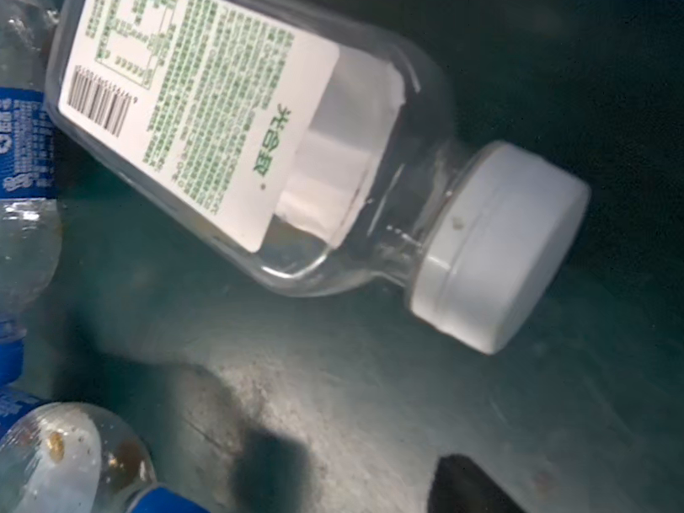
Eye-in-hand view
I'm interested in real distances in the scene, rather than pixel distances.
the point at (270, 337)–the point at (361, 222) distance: 7.1 centimetres
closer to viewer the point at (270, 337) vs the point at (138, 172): the point at (138, 172)
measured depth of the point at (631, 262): 15.5 centimetres
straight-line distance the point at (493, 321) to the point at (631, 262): 4.3 centimetres
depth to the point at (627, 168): 15.3 centimetres
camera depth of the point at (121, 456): 18.8 centimetres
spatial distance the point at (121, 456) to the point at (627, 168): 16.2 centimetres
